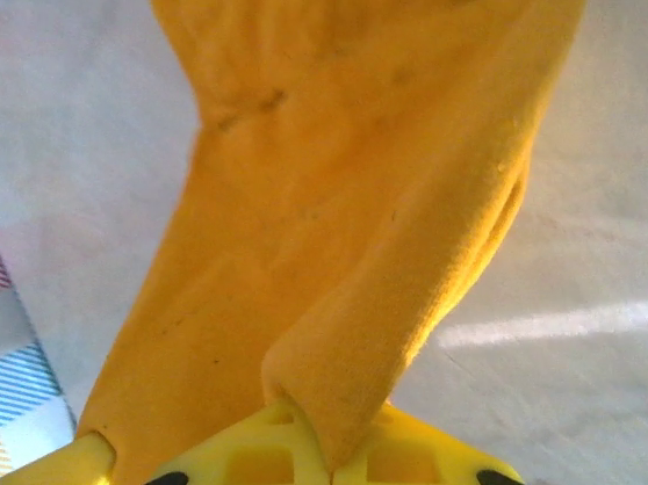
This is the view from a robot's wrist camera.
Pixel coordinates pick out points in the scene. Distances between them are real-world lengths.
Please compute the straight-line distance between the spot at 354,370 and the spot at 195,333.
14.5 cm
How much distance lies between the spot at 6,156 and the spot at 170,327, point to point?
43.4 cm
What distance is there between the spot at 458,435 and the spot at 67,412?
63.6 cm
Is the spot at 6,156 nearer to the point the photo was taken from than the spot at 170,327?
no
